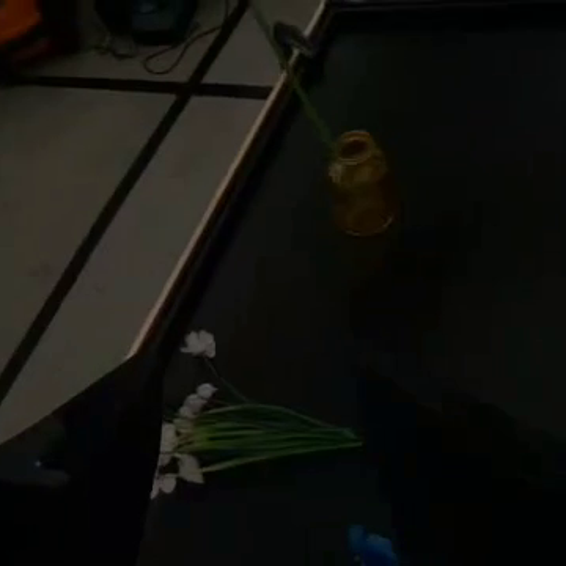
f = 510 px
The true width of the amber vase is 54 millimetres.
